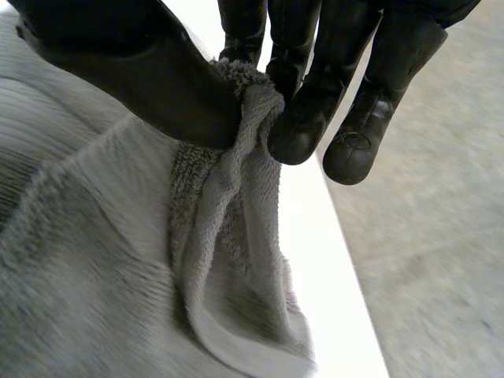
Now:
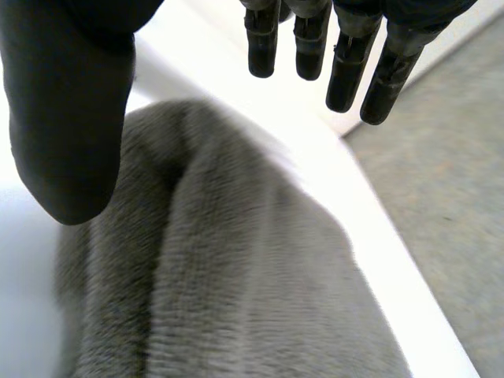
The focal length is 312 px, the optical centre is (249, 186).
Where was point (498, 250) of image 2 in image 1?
[400, 188]
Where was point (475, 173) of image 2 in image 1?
[398, 115]
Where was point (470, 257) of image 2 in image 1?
[377, 193]
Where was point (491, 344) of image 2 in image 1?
[376, 266]
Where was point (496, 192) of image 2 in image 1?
[411, 135]
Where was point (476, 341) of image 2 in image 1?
[365, 263]
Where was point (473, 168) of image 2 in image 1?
[398, 110]
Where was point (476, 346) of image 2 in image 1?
[364, 267]
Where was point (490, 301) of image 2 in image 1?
[383, 231]
